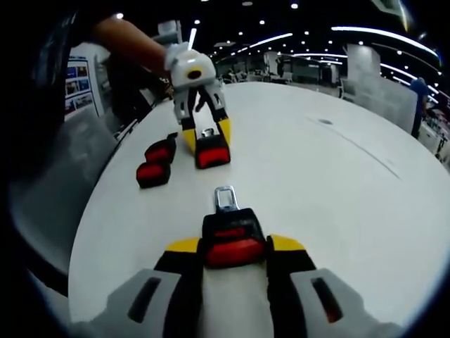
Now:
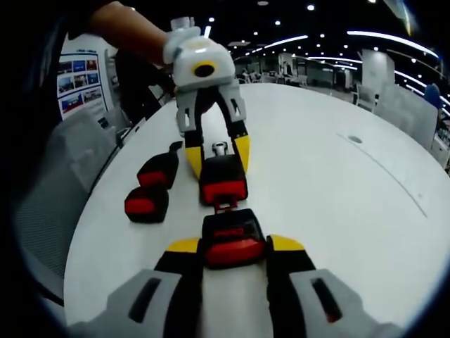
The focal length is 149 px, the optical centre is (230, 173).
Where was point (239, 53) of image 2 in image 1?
[225, 54]
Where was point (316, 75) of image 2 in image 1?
[302, 72]
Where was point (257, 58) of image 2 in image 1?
[243, 57]
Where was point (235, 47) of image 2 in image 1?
[220, 48]
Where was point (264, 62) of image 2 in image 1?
[249, 61]
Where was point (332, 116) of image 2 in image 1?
[308, 106]
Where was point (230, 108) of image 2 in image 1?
[213, 100]
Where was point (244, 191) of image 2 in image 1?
[227, 157]
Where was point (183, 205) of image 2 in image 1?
[182, 172]
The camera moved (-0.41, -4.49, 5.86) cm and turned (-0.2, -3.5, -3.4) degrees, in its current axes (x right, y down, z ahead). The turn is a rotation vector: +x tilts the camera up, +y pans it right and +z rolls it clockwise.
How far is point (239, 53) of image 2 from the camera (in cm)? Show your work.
Match in image 1: (225, 54)
Lens distortion: too large to triangulate
Depth ≈ 501.5 cm
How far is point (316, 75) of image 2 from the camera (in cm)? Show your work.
Match in image 1: (302, 72)
Lens distortion: too large to triangulate
Depth ≈ 411.0 cm
